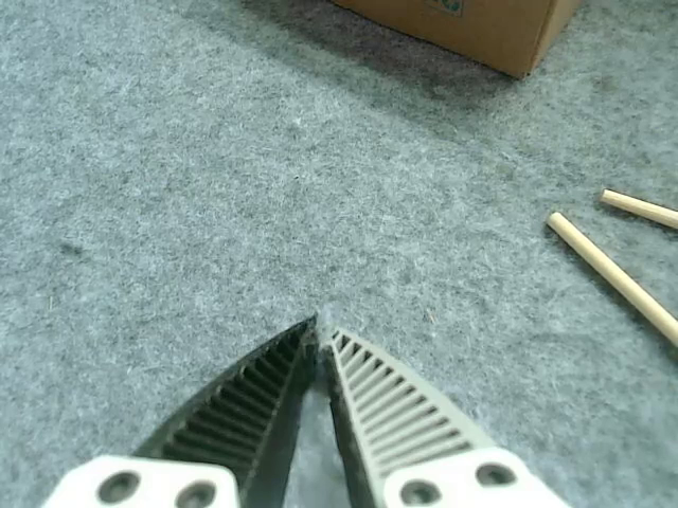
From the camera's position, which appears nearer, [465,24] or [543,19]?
[543,19]

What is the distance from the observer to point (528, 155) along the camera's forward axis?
0.622ft

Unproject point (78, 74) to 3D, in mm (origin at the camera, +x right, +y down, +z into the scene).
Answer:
(-125, -86, 231)

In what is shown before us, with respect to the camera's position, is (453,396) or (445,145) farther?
(445,145)

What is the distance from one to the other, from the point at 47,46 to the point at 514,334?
258 millimetres

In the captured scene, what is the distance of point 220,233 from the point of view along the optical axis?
0.619 feet

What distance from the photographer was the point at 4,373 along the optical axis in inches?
6.82

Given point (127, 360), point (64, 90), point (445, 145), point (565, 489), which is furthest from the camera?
point (64, 90)

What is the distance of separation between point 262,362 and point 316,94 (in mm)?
138

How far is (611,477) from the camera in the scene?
14.2 cm

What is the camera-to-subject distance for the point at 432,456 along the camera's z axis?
8.2 centimetres

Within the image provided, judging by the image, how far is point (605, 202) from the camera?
177mm

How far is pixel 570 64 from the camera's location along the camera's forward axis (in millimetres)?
206

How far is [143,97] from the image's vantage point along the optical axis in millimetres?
221

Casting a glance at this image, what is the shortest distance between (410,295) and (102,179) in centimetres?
13.9

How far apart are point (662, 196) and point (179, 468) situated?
0.185 m

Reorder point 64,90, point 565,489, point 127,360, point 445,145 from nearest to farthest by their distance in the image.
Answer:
1. point 565,489
2. point 127,360
3. point 445,145
4. point 64,90

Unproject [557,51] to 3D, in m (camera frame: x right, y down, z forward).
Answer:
(0.095, -0.088, 0.209)

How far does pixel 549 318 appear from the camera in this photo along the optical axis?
0.163m

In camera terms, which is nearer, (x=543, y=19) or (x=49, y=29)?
(x=543, y=19)

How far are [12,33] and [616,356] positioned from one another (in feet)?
1.031

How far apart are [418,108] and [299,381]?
135 millimetres

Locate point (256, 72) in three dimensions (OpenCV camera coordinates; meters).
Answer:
(-0.038, -0.084, 0.221)
